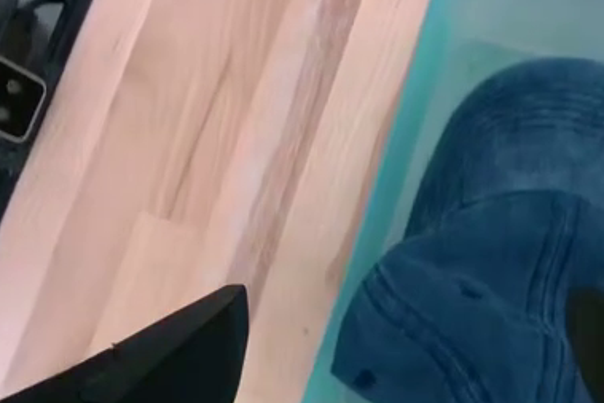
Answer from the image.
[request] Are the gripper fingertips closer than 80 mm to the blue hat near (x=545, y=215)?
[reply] nope
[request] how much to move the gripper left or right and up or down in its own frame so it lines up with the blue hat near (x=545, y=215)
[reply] 75 mm to the right and 25 mm down
